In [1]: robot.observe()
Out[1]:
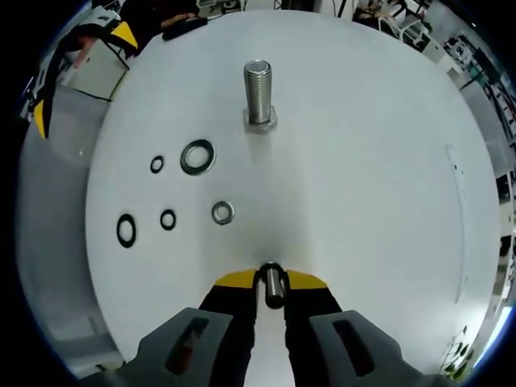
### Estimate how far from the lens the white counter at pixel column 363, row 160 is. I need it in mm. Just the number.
148

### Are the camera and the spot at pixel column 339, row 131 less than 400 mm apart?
yes

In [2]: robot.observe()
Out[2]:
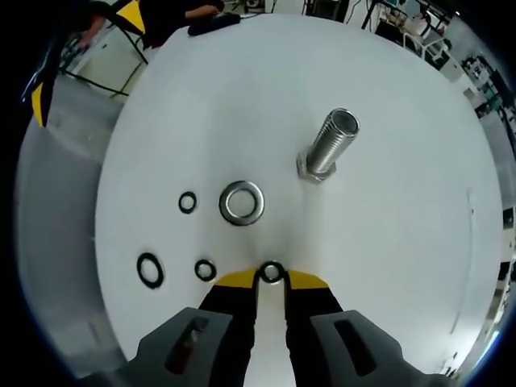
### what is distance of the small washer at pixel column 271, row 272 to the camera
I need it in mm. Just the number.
125

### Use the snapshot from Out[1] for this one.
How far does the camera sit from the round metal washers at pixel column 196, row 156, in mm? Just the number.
149

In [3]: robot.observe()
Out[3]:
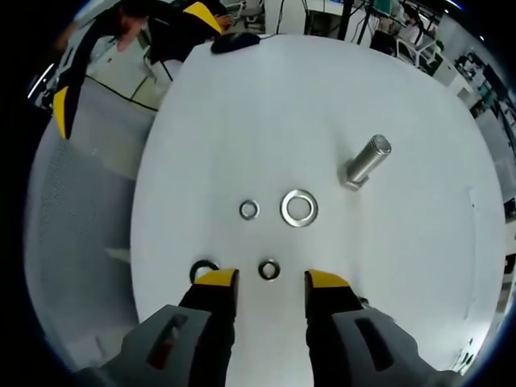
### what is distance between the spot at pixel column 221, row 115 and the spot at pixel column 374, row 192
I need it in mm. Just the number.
205

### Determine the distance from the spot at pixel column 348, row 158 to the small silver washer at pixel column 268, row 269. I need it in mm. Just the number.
144

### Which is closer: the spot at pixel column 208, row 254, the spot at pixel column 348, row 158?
spot at pixel column 208, row 254

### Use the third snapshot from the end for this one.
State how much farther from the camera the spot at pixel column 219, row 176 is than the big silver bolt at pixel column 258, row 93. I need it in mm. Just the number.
37

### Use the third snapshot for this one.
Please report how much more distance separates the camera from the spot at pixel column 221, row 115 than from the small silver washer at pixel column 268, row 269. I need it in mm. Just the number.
53

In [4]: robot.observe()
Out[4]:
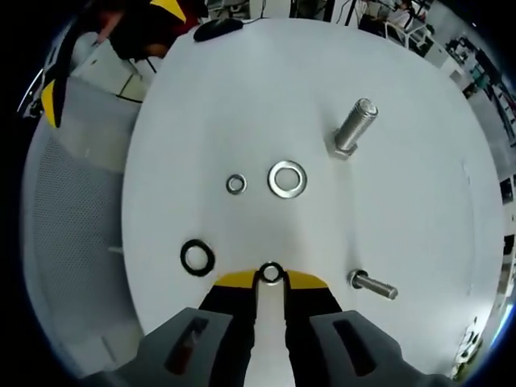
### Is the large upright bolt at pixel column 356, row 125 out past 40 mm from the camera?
yes

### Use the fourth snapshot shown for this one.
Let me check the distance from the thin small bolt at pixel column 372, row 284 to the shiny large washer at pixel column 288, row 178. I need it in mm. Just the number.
116

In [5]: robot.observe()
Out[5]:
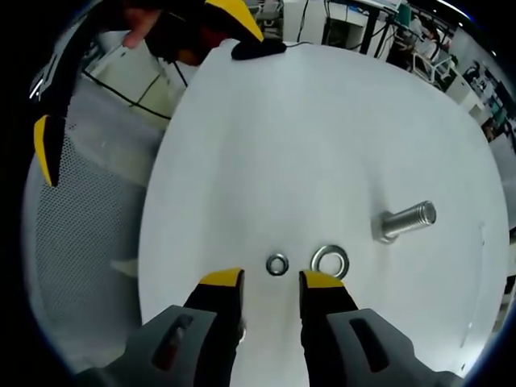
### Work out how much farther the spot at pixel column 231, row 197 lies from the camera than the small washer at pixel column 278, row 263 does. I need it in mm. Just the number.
21

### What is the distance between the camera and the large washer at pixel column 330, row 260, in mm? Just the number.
133

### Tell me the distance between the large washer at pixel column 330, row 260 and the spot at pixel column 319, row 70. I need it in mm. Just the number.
287

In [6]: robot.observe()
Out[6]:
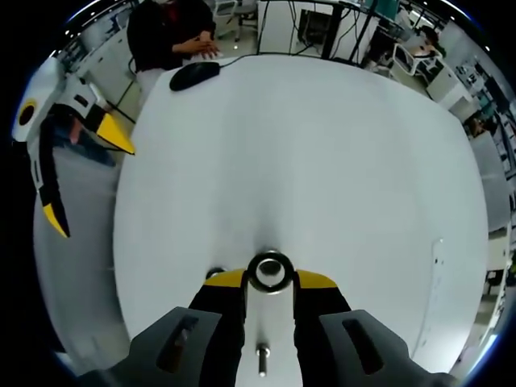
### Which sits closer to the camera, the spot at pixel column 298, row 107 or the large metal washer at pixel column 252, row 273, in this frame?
large metal washer at pixel column 252, row 273

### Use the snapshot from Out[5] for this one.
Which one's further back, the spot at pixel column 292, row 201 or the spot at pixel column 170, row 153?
spot at pixel column 170, row 153

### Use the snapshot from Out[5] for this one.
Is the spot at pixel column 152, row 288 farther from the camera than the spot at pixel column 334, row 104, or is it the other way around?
spot at pixel column 334, row 104

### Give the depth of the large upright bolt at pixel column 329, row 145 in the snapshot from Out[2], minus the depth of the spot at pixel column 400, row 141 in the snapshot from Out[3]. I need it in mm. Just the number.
-87

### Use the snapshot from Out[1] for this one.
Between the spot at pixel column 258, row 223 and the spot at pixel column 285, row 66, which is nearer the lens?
spot at pixel column 258, row 223

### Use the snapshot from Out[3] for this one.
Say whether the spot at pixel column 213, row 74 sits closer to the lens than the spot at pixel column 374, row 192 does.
no

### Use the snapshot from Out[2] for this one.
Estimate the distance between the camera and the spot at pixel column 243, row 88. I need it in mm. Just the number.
161

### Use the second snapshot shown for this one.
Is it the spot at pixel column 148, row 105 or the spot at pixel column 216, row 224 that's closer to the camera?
spot at pixel column 216, row 224

